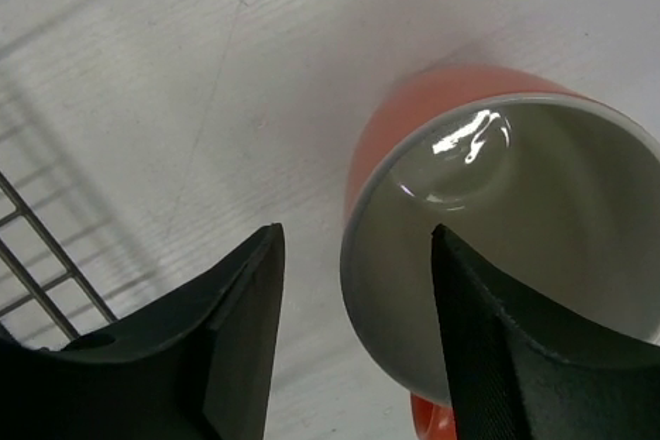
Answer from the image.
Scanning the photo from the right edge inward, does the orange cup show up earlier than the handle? yes
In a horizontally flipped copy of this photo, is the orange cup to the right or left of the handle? left
